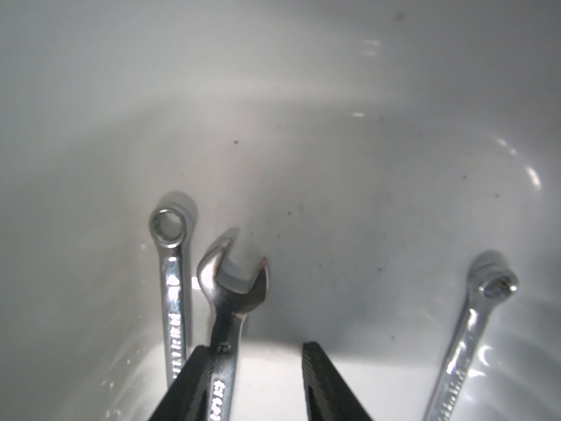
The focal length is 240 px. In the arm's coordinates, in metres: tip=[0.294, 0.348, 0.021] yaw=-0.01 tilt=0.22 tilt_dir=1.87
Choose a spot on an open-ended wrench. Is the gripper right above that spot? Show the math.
Open-ended wrench: pixel (231, 303)
Spot straight below the gripper: (253, 342)
Offset right in the image ~ -0.008 m
Offset up in the image ~ 0.020 m
Image right, in the arm's axes = (cos(yaw), sin(yaw)) = (cos(-0.01), sin(-0.01)) = (1.000, -0.010)
Image up, in the arm's axes = (-sin(yaw), cos(yaw)) = (0.010, 1.000)
Move = offset right * image right + offset up * image up = -0.008 * (1.000, -0.010) + 0.020 * (0.010, 1.000) = (-0.008, 0.020) m
Goal = tip + move = (0.294, 0.348) + (-0.008, 0.020) = (0.286, 0.368) m
Distance to move = sqrt((-0.008)**2 + 0.020**2) = 0.022 m
Lined up (within 0.02 m)? 0.022 >= 0.02, so no
